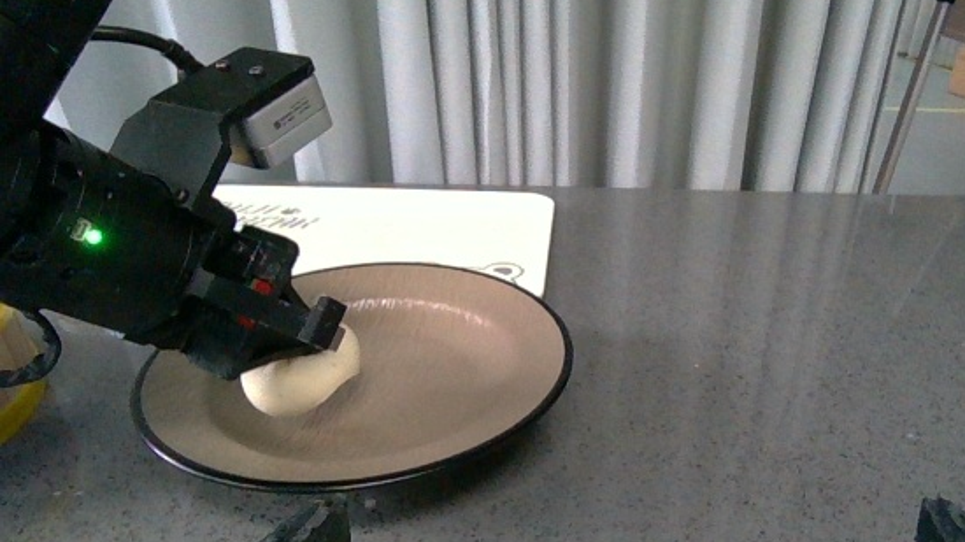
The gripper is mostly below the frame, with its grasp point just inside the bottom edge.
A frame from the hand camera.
- Looking at the image, how far left or right of the fingertips is the beige plate near (465,353), in meters?
- left: 0.067 m
- Still short of the round yellow-rimmed wooden steamer basket near (18,348) after the jaws advance 0.62 m straight ahead?
- no
- Is the round yellow-rimmed wooden steamer basket near (18,348) left or right of the gripper, and by how much, in meters?
- left: 0.323 m
- How far ahead of your fingertips is the beige plate near (465,353), counting only the way the gripper faces, in meters?
- 0.295 m
